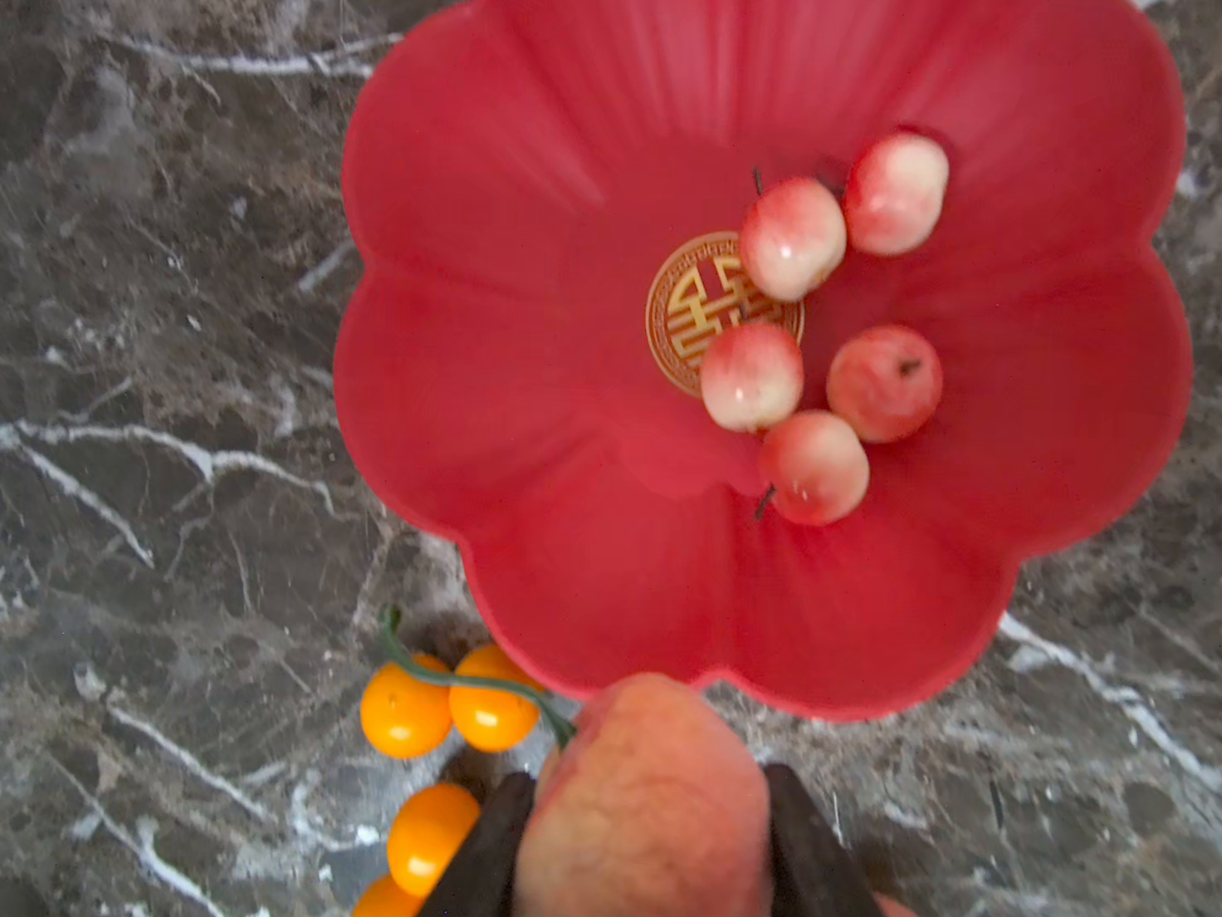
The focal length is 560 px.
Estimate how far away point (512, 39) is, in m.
0.186
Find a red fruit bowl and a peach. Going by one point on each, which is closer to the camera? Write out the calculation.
Red fruit bowl: pixel (569, 122), depth ≈ 20.7 cm
Peach: pixel (642, 897), depth ≈ 6.6 cm
Comparison: 6.6 < 20.7
Answer: peach
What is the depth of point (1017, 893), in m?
0.196
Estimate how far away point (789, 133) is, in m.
0.210
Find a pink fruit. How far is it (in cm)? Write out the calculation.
Position in the image: (885, 375)
Edges: (848, 342), (925, 421)
Apparent size = √((925 - 848)² + (421 - 342)²) = 110 px
Actual size ≈ 3.4 cm
Depth = focal length × actual size / apparent size = 560 × 3.4 / 110 = 17.3 cm
